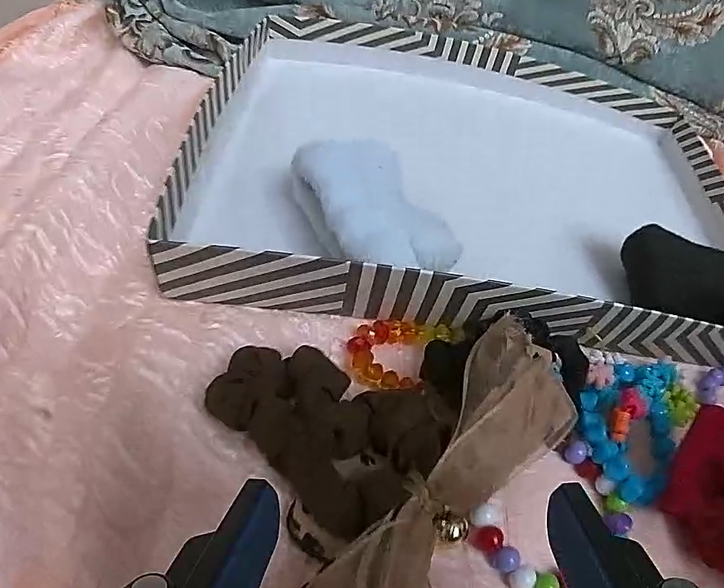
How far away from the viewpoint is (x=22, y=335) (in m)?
0.172

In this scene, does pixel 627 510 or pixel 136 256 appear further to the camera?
pixel 136 256

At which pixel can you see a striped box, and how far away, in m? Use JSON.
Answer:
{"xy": [459, 295], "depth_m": 0.190}

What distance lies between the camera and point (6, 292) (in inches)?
6.76

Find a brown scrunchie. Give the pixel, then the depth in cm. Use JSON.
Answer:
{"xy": [320, 433], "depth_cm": 15.2}

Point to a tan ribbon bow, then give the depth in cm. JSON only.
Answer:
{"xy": [459, 457], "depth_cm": 13.3}

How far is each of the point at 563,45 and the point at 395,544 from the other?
430 mm

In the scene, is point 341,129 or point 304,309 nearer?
point 304,309

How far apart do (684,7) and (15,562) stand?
0.604m

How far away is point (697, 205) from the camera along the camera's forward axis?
0.997 feet

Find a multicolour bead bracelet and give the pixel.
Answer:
(516, 563)

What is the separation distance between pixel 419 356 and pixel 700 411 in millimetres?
125

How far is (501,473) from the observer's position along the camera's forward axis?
5.42 inches

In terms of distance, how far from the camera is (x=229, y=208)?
0.237 metres

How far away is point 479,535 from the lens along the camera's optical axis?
0.494 feet

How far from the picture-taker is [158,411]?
16.6cm

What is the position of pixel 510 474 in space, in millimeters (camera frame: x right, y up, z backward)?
(45, -54, -139)

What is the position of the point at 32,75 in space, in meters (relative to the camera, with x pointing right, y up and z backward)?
(-0.266, 0.187, -0.314)

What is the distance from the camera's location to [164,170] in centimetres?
25.1

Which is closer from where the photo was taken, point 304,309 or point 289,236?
point 304,309

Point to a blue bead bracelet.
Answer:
[628,433]

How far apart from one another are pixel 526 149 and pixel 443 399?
0.202 m

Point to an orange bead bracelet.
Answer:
[366,362]
